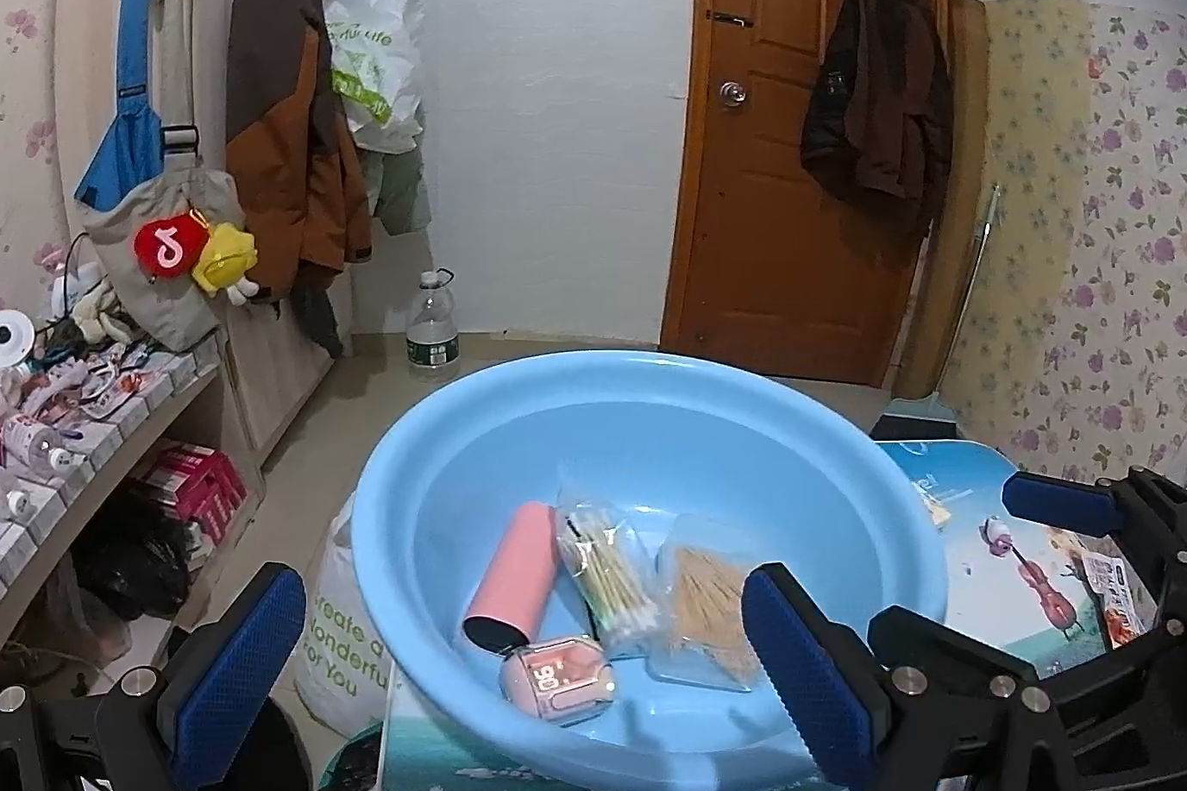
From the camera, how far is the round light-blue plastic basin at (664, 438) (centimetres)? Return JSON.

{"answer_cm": 31.7}

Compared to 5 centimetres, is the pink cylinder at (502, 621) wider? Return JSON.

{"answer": false}

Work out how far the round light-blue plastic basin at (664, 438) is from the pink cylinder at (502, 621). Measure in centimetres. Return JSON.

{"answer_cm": 15.3}

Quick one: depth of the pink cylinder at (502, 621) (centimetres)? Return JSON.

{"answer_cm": 22.8}

